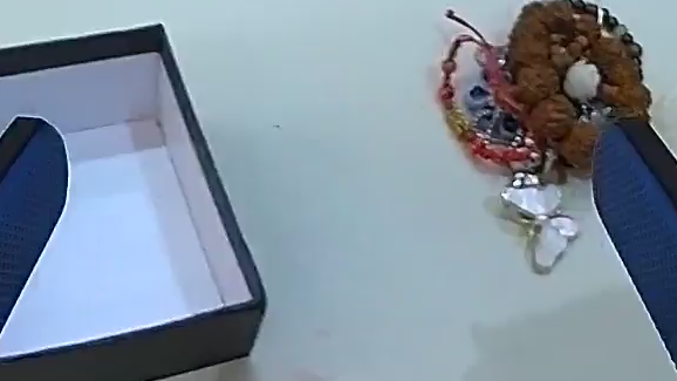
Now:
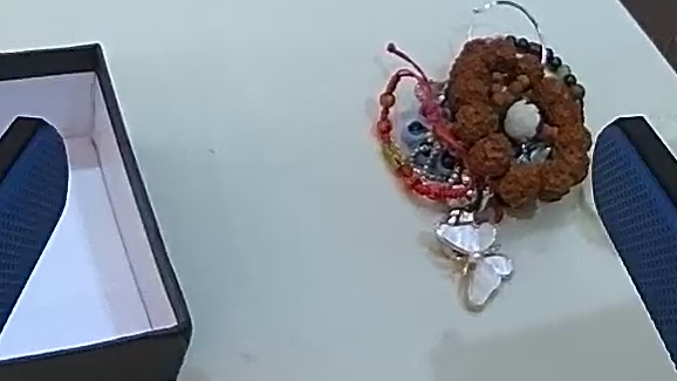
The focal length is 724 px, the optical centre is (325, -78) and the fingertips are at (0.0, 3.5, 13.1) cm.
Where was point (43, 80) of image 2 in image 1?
[105, 63]
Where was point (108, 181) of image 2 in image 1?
[176, 160]
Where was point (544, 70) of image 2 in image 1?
[601, 31]
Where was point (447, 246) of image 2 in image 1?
[513, 209]
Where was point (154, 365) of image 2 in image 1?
[227, 340]
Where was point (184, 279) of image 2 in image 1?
[258, 254]
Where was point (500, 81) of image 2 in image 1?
[559, 42]
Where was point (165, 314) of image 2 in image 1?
[239, 289]
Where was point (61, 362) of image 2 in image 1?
[129, 344]
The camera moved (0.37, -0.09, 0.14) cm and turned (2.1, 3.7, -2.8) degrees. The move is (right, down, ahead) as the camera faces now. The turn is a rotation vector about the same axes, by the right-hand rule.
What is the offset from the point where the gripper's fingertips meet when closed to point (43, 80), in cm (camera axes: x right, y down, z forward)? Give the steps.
Same point in image 1: (105, 63)
Lens distortion: too large to triangulate
Estimated depth ~ 24.4 cm
Right of the camera ~ -10.2 cm
Down from the camera ~ 5.7 cm
From the fingertips = (right, down, depth) - fingertips = (-10.2, 5.7, 24.4) - (0.0, 3.5, 13.1) = (-10.2, 2.2, 11.3) cm
If I closed now, would that point be between the fingertips? no
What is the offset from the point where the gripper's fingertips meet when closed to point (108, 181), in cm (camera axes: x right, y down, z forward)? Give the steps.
Same point in image 1: (176, 160)
Lens distortion: too large to triangulate
Estimated depth ~ 25.4 cm
Right of the camera ~ -8.3 cm
Down from the camera ~ 9.8 cm
From the fingertips = (right, down, depth) - fingertips = (-8.3, 9.8, 25.4) - (0.0, 3.5, 13.1) = (-8.3, 6.3, 12.3) cm
If I closed now, would that point be between the fingertips? no
